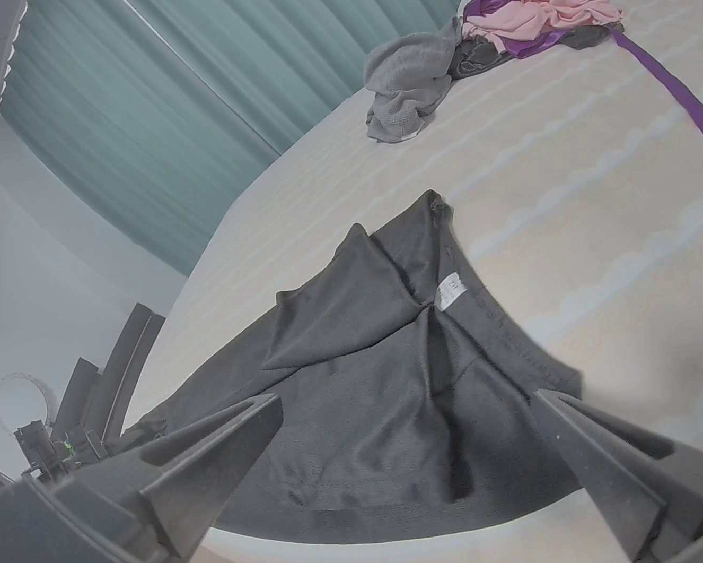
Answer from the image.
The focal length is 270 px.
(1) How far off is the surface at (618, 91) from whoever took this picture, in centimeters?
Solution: 14 cm
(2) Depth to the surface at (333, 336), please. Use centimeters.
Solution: 22 cm
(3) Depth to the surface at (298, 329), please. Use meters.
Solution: 0.26 m
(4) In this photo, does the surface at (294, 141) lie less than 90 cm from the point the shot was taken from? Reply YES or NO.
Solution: NO
